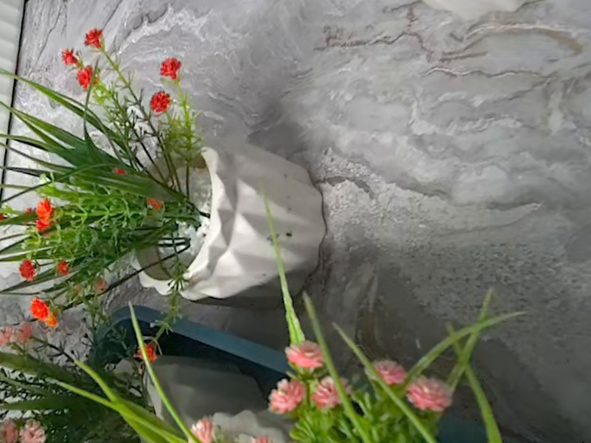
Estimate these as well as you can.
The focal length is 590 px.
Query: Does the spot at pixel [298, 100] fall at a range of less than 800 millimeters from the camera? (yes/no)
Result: Yes
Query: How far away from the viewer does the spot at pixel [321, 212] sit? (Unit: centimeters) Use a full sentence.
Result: From where the picture was taken, the spot at pixel [321, 212] is about 34.8 centimeters away.
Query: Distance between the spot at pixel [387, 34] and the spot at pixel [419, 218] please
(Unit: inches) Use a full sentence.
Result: A straight line from the spot at pixel [387, 34] to the spot at pixel [419, 218] would be 3.8 inches long.
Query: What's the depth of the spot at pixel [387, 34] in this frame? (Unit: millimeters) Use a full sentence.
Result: Looking through the camera, the spot at pixel [387, 34] is about 341 millimeters away.
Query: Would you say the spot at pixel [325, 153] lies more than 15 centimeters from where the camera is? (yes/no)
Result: Yes
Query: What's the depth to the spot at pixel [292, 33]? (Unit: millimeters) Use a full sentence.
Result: Looking through the camera, the spot at pixel [292, 33] is about 387 millimeters away.
